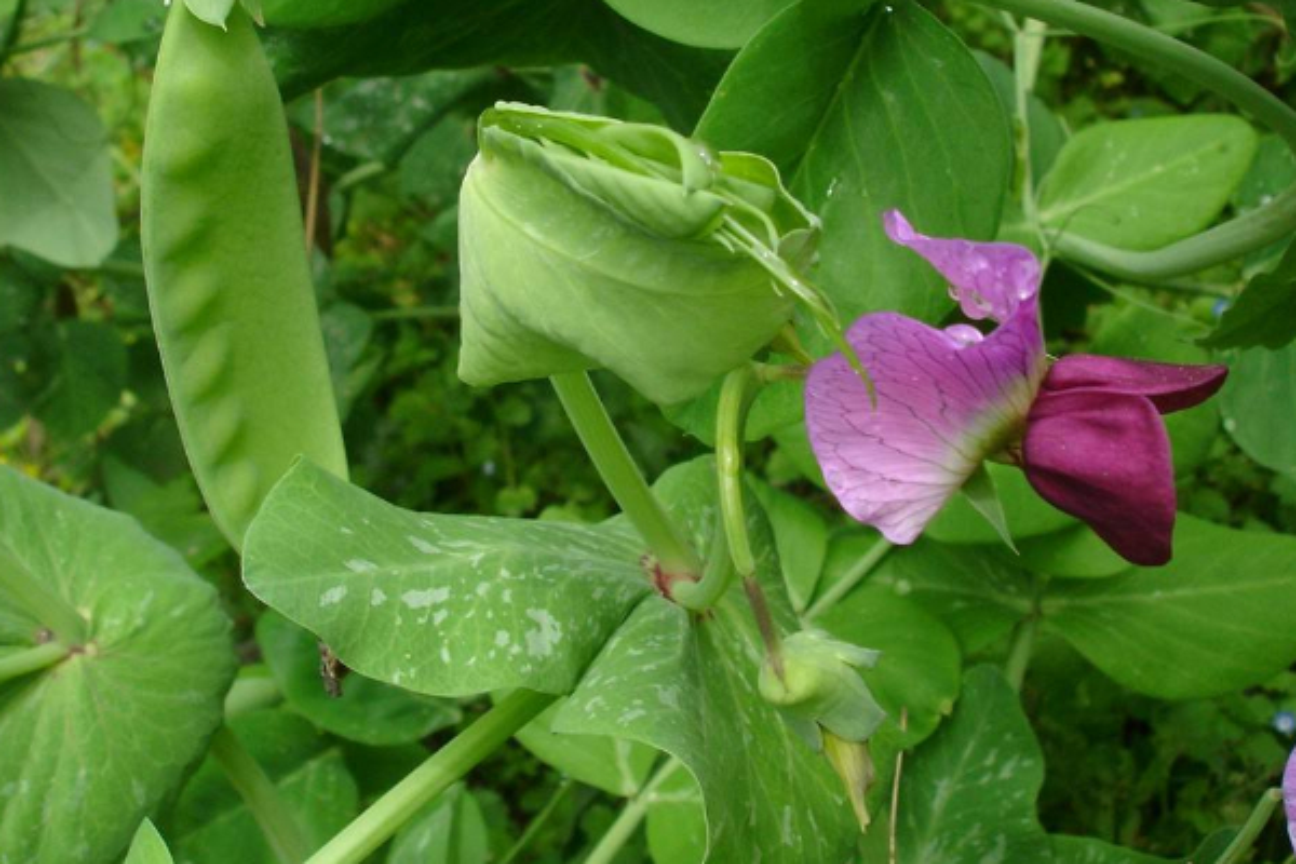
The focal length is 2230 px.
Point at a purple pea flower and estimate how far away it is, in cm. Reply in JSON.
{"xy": [996, 409], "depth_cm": 18.9}
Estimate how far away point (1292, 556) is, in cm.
27.4
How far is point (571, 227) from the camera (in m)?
0.177
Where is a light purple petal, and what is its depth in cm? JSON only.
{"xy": [919, 413], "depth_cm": 18.5}
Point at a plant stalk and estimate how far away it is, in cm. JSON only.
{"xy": [625, 476], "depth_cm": 22.2}
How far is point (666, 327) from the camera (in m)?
0.178
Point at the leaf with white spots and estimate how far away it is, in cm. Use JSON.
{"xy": [439, 588], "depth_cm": 21.4}
